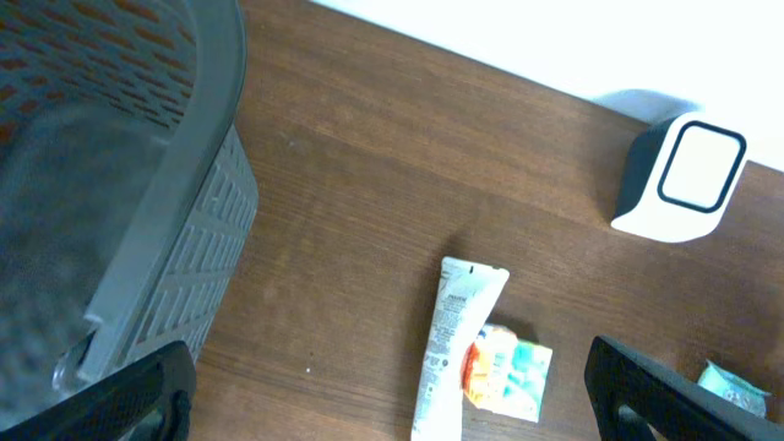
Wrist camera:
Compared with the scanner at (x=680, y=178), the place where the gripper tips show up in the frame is lower.
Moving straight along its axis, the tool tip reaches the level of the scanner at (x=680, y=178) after 0.312m.
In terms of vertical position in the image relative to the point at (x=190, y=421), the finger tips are further up.
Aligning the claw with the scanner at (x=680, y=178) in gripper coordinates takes 0.294m to the right and 0.066m down.
